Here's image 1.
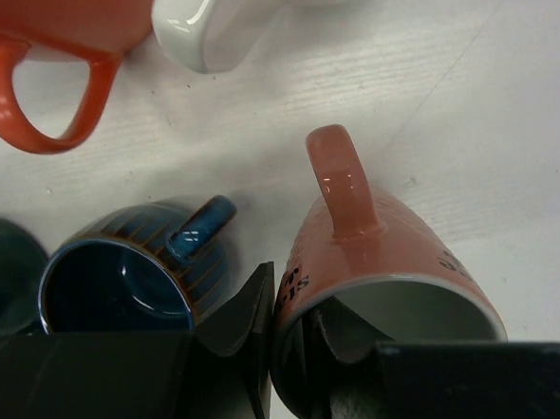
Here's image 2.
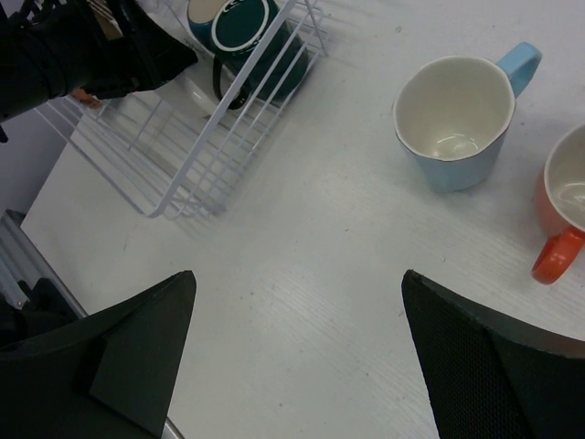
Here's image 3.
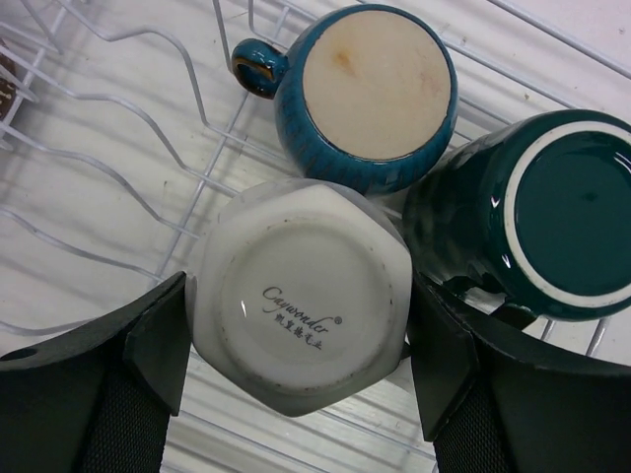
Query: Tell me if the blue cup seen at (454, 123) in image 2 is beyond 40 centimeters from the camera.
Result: Nope
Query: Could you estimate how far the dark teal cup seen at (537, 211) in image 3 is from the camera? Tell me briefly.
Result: Around 13.6 centimeters.
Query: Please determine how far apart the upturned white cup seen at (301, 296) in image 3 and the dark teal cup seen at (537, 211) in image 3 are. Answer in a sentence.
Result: I'd say 9.1 centimeters.
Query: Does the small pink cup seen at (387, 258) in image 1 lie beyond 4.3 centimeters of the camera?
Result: Yep
